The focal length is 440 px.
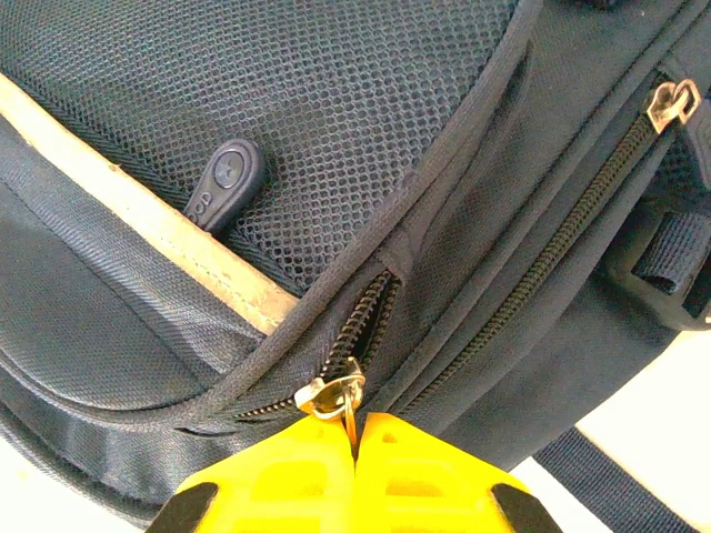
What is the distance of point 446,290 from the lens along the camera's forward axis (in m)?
0.10

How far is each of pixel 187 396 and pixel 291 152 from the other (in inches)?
2.31

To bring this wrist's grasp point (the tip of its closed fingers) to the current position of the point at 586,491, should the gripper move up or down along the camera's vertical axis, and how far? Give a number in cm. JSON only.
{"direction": "down", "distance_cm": 6.0}

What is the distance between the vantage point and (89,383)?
4.05 inches

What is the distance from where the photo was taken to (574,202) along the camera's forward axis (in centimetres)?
11.3

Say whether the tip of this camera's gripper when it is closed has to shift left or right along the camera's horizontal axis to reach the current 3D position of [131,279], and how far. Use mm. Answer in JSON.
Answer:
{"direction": "left", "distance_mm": 53}

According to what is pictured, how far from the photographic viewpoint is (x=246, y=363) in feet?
0.29

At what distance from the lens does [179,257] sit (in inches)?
3.75

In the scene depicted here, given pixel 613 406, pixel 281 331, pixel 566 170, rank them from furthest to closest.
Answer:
pixel 613 406
pixel 566 170
pixel 281 331

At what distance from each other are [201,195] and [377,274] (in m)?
0.04

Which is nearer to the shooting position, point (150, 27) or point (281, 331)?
point (281, 331)

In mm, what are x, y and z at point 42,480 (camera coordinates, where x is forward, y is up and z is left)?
(286, -139, 207)

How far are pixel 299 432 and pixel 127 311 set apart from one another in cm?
5.6

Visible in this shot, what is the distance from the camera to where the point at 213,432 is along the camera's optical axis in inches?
3.99

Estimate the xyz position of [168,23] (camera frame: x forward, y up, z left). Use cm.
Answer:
(10.9, 6.2, 4.7)

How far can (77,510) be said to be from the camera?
273 millimetres

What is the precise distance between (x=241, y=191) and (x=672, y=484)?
207 mm

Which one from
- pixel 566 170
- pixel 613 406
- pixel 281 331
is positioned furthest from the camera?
pixel 613 406

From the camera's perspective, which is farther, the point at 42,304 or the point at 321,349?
the point at 42,304

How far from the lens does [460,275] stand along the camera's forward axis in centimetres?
10.5

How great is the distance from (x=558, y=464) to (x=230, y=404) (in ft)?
0.54

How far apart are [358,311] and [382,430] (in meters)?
0.02

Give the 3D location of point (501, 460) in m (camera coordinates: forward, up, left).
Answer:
(0.166, -0.073, -0.056)

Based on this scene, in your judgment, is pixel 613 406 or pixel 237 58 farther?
pixel 613 406

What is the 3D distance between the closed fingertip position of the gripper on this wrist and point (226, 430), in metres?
0.03

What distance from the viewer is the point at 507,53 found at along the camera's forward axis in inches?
3.42

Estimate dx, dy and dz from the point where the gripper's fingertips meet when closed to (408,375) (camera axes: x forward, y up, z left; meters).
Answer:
(0.011, 0.011, -0.012)
